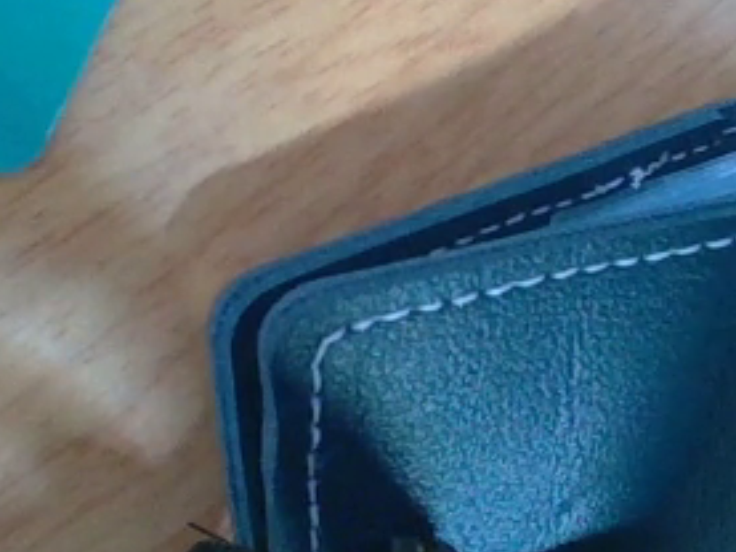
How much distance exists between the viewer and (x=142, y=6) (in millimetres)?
70

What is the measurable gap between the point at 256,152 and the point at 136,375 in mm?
21

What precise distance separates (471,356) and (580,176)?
0.076 ft

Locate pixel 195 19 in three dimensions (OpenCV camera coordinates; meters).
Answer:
(-0.012, -0.018, 0.073)

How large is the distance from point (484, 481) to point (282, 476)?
0.065ft

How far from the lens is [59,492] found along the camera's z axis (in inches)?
3.39

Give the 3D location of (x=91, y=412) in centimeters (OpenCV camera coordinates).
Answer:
(-2.2, 1.1, 8.4)

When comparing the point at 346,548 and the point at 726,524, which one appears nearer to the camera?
the point at 346,548

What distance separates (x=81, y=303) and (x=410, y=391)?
0.089 feet

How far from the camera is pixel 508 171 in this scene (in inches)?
3.87

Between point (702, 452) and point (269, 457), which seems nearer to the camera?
point (269, 457)

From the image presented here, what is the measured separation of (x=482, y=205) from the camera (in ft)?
0.312

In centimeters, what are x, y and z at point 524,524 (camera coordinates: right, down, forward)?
(1.4, 2.3, 9.9)

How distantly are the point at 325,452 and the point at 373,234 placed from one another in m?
0.019

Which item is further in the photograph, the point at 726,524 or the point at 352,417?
the point at 726,524

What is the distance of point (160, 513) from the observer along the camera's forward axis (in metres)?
0.094

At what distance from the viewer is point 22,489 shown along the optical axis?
8.4 cm

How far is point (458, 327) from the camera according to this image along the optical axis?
0.086 meters

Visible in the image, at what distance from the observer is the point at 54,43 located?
0.067m

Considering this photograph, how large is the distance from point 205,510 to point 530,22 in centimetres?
5.3

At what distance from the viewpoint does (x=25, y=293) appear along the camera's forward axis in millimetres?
75
